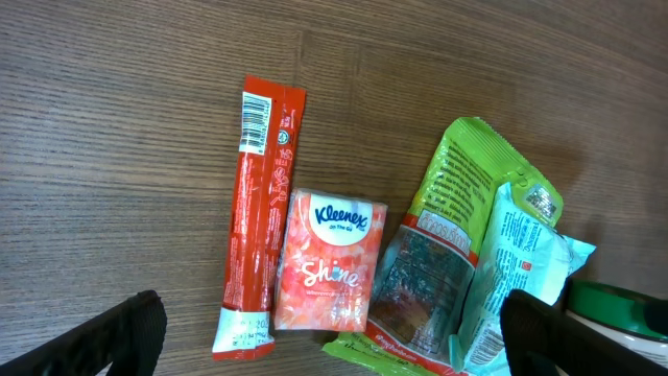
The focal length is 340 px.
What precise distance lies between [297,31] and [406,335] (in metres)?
0.19

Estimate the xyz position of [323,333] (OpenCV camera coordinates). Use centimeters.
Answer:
(-0.8, 9.1, 21.2)

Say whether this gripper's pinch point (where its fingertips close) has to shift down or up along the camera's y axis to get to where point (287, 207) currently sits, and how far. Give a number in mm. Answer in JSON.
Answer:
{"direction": "up", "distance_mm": 23}

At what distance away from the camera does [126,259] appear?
17.1 centimetres

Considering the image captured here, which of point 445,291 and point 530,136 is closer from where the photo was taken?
point 445,291

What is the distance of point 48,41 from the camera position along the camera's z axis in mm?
153

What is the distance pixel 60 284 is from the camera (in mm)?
161

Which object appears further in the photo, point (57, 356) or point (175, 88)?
point (175, 88)

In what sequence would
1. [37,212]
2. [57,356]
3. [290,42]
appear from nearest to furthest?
[57,356]
[37,212]
[290,42]

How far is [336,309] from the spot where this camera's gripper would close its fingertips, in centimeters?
9.5

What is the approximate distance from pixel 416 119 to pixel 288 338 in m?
0.16

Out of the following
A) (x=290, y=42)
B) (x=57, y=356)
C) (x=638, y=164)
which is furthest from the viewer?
(x=638, y=164)

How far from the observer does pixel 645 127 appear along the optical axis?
0.32 m

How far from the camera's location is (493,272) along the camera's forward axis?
0.21 m

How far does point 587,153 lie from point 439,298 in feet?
0.67

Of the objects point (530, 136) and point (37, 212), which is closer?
point (37, 212)

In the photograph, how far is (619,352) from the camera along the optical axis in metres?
0.06

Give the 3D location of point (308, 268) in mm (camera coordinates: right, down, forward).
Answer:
(-14, 42, 178)

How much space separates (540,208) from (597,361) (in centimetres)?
23.3

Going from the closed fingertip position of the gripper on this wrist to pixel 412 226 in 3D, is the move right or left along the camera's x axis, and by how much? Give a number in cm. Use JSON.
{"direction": "right", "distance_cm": 4.9}

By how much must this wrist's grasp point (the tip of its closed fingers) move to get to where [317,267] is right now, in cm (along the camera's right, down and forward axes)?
(-0.8, 0.8, 8.4)

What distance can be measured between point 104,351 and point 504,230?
0.21 metres

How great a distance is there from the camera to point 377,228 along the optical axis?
189 millimetres

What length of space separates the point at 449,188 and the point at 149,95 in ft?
0.58

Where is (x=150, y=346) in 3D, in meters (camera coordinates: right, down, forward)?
(-0.049, 0.042, 0.089)

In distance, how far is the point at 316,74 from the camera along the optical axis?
0.657ft

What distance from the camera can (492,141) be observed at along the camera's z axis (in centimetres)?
21.9
